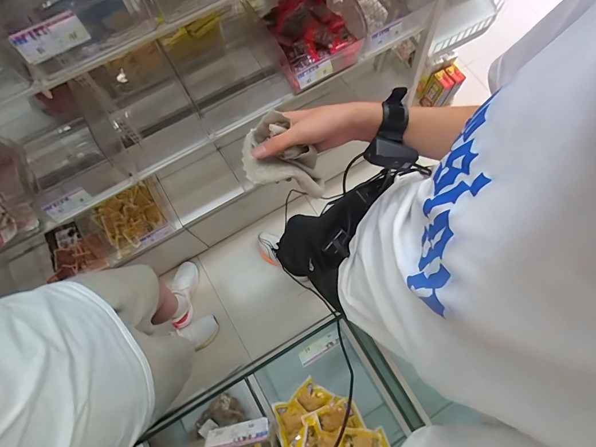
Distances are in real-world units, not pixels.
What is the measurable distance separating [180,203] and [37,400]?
79.2cm

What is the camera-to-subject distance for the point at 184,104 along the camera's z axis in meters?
1.277

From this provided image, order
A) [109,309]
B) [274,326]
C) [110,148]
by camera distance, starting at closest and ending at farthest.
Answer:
[109,309] < [110,148] < [274,326]

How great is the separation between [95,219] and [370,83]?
1195mm

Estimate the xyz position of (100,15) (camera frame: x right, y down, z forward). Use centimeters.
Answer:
(-51.6, -54.3, 84.0)

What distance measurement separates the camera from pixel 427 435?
29.5 cm

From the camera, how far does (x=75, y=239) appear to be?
1.150 m

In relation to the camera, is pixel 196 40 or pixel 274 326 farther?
pixel 274 326

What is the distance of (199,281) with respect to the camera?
56.09 inches

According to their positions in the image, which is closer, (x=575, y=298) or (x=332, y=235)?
(x=575, y=298)

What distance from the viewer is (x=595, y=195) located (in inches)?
6.24

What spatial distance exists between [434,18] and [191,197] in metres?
0.999

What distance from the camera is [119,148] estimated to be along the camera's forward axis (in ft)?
4.059

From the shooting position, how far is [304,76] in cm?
85.5

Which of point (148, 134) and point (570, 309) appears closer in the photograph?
point (570, 309)

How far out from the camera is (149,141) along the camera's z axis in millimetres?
1297

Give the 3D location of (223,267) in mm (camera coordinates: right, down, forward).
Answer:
(-342, 203, 1469)

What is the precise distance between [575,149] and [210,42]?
1.240m

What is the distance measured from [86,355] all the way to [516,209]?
0.666 m

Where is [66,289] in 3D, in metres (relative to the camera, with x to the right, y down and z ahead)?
(-0.507, 0.144, 0.703)

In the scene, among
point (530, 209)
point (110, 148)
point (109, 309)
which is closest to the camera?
point (530, 209)

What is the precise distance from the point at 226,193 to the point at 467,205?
3.407ft

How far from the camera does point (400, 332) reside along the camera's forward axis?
40.3 cm
